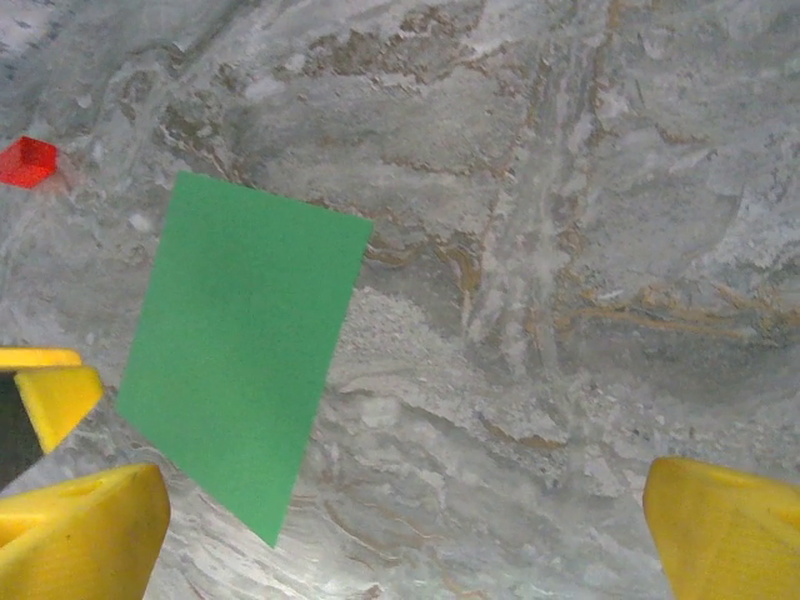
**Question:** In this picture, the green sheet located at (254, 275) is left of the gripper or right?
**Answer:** left

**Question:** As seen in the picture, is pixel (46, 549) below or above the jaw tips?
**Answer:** below

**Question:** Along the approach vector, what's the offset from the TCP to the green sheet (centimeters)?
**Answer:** 22.1

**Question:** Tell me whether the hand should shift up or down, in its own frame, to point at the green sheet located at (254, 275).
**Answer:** down

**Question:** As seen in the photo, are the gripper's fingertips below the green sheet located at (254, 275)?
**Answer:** yes

